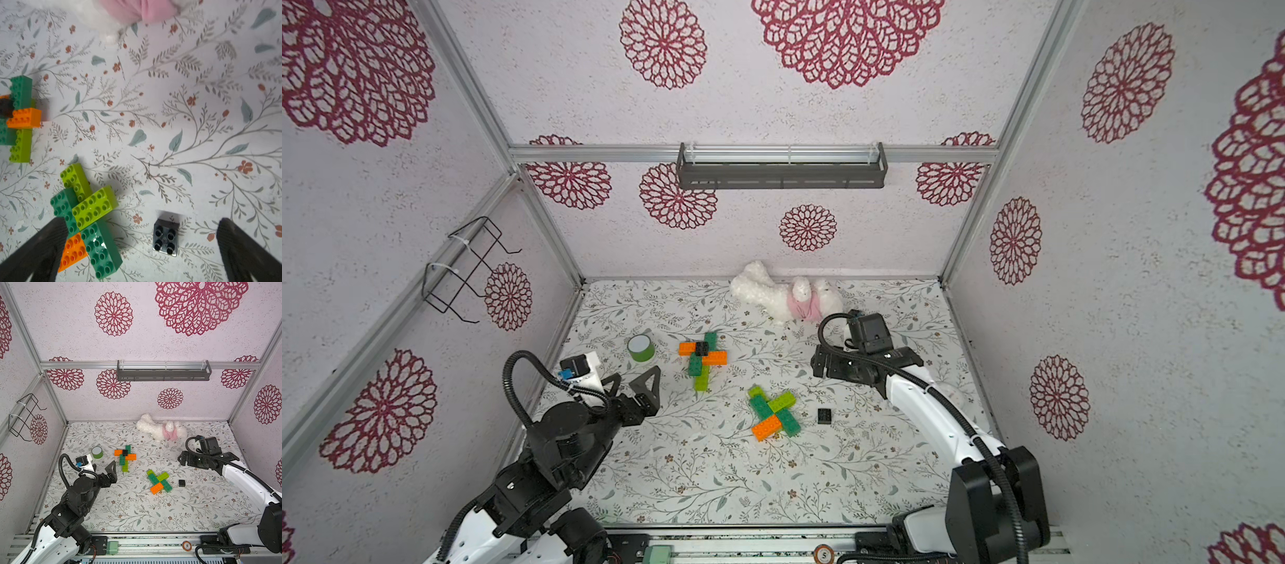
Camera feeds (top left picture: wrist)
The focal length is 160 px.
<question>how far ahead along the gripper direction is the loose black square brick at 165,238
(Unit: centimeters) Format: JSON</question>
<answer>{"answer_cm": 6.9}</answer>
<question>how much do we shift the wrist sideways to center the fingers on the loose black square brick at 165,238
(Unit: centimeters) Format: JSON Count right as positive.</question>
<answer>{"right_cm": 3.0}</answer>
